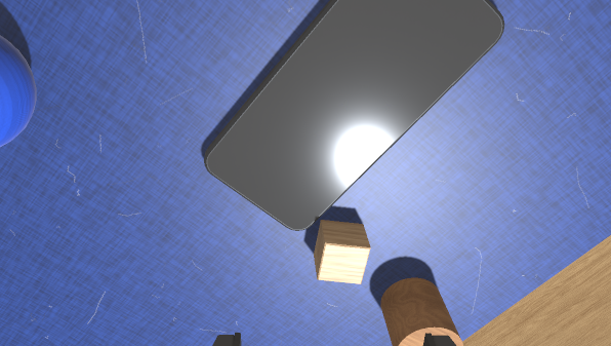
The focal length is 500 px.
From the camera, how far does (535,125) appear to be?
27.3cm

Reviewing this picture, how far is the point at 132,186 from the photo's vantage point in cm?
27.2

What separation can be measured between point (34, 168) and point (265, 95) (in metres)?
0.133

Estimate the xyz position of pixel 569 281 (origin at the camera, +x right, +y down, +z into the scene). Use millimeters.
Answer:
(707, 294, 1405)

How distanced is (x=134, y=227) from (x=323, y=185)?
0.366ft

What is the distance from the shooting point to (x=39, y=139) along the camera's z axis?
25.6cm

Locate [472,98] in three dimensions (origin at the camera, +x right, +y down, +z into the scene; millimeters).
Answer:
(84, -38, 263)

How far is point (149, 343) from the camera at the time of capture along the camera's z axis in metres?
0.324

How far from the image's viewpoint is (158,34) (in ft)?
0.778

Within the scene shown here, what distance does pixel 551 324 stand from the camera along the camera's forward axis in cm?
147.2

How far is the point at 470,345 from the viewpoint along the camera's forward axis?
149.1 centimetres

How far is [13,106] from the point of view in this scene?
8.14 inches

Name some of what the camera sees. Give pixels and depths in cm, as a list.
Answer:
- phone [355,82]: 24.7 cm
- cylinder [413,318]: 28.3 cm
- block [341,252]: 27.0 cm
